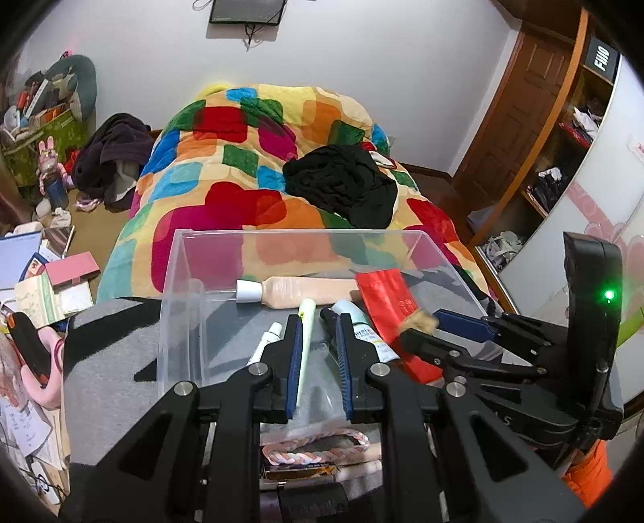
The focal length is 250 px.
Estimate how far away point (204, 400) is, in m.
0.064
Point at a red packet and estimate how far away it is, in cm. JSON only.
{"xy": [387, 305], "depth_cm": 22.0}
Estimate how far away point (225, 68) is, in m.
1.061
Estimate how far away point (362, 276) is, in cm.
23.6
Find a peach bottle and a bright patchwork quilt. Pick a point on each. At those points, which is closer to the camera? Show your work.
Peach bottle: pixel (305, 289), depth ≈ 24.2 cm
Bright patchwork quilt: pixel (256, 152), depth ≈ 61.4 cm
Depths: 24.2 < 61.4
Answer: peach bottle
